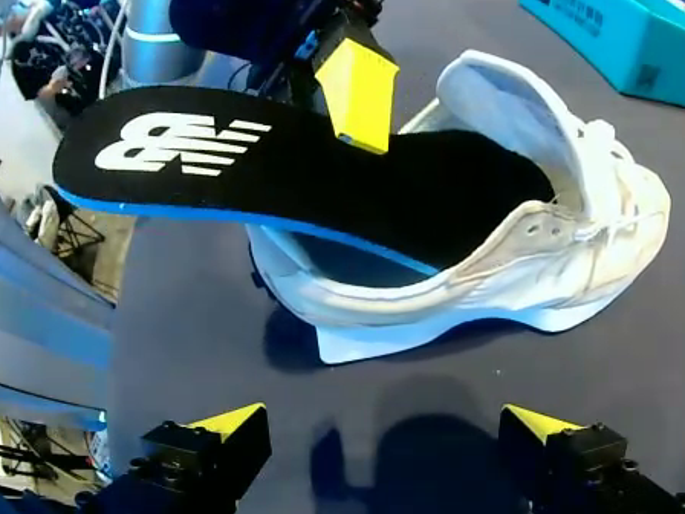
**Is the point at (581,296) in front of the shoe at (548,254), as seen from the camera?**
No.

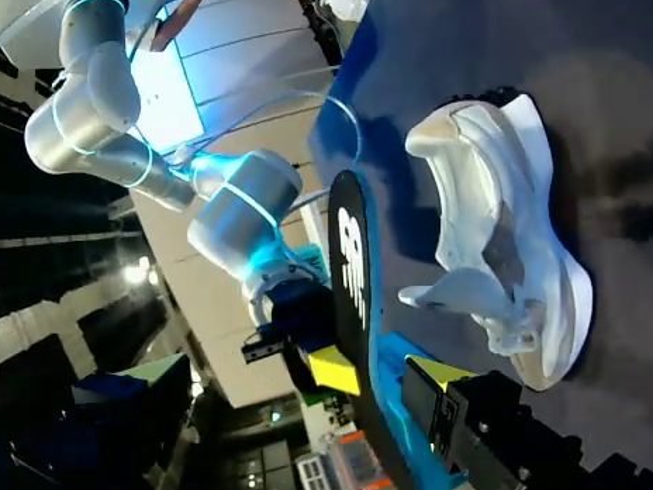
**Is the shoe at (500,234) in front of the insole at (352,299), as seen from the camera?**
No.

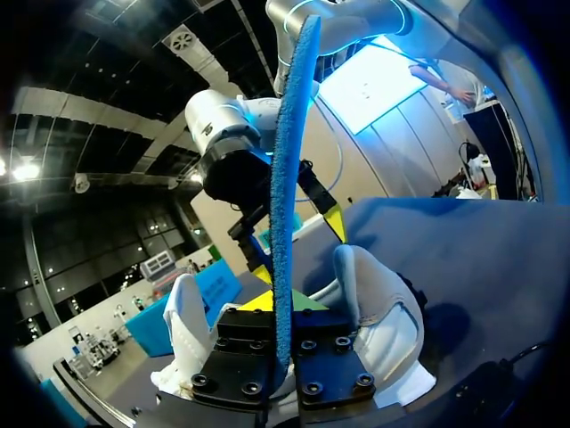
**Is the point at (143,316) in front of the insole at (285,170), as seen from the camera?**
No.

